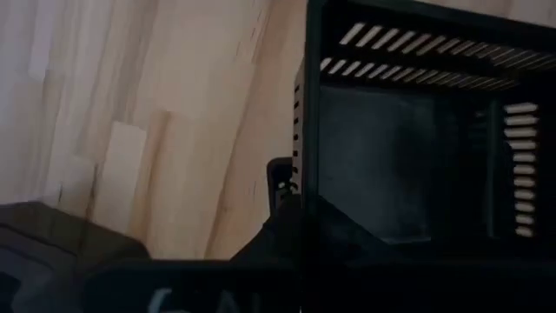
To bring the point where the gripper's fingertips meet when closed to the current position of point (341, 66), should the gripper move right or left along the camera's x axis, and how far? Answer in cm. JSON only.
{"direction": "right", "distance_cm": 2.5}

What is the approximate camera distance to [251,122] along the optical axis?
0.26m

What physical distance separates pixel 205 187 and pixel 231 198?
0.094ft

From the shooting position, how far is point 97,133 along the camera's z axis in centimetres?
29.3

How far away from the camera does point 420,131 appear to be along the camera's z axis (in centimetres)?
19.5

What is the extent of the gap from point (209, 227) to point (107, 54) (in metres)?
0.20

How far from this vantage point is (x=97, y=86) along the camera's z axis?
0.942 feet

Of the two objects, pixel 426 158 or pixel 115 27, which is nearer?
pixel 426 158

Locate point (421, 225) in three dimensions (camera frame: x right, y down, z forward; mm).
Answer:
(98, 46, 195)

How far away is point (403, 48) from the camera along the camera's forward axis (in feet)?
0.46

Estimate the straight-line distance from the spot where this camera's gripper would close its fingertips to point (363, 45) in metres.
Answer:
0.09

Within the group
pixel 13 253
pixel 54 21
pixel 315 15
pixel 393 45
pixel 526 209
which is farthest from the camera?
pixel 54 21

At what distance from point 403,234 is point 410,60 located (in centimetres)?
11.3

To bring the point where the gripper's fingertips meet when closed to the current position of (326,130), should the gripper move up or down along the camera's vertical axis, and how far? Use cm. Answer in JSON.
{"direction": "up", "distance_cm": 3.7}

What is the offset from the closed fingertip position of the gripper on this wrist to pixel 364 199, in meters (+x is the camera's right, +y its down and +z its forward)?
(0.046, 0.008, 0.077)

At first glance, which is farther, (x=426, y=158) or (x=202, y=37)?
(x=202, y=37)

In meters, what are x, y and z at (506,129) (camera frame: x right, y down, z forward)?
(0.164, -0.021, 0.202)

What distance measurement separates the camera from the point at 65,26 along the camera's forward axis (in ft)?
0.94

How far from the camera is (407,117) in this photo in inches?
7.59

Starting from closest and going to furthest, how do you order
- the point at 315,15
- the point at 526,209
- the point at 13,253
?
the point at 315,15
the point at 526,209
the point at 13,253

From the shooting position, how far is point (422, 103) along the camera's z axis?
195mm

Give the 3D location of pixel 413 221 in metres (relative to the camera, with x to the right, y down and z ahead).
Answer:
(0.092, 0.043, 0.194)

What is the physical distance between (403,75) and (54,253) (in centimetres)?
31.5

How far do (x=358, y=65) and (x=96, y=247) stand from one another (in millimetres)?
283

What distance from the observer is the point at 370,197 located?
187 millimetres

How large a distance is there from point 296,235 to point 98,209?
30.9 cm

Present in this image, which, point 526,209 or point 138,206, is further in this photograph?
point 138,206
